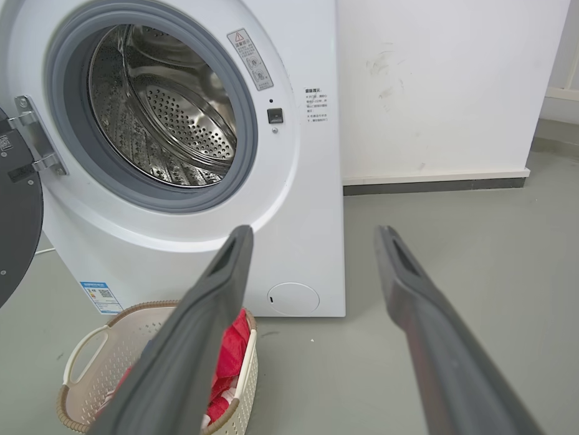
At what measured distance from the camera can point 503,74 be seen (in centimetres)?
88.0

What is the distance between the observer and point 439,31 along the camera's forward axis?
84.1cm

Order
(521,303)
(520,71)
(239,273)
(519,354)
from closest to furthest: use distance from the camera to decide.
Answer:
(239,273), (519,354), (521,303), (520,71)

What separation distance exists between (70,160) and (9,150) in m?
0.084

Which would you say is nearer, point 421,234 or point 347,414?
point 347,414

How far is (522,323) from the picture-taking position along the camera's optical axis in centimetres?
63.6

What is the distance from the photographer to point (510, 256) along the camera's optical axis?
0.802 metres

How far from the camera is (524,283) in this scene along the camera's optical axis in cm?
72.2

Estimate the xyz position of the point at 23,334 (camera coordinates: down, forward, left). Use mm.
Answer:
(301, 810, 688)

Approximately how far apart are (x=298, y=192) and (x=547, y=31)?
91.0 cm

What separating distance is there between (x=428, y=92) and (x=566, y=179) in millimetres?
662

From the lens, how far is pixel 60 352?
0.745 metres

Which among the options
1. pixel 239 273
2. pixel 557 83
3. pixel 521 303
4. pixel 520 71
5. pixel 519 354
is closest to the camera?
pixel 239 273

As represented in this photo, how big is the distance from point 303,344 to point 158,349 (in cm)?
65.9

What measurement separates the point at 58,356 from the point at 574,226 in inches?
56.53

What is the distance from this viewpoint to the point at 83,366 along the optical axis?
70.5 centimetres

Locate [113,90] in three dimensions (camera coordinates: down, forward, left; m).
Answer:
(-0.308, 0.763, 0.428)

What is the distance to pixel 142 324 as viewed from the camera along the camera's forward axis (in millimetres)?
638

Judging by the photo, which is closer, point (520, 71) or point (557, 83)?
point (520, 71)

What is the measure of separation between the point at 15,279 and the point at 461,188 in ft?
4.064

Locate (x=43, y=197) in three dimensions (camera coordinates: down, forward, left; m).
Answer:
(-0.035, 0.548, 0.427)

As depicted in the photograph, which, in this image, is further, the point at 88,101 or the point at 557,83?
the point at 557,83

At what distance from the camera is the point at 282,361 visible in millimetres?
650
